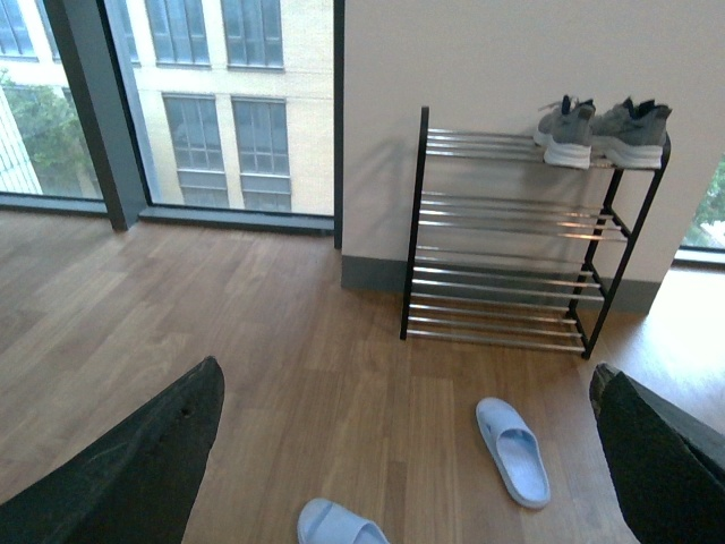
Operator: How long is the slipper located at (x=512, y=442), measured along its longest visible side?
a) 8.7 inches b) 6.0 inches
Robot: a
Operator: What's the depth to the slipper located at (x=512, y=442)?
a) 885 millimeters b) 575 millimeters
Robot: a
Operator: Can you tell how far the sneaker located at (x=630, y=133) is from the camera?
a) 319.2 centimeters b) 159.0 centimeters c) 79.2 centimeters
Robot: c
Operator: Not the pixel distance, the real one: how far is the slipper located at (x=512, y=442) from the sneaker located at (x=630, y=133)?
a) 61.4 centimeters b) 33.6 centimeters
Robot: a
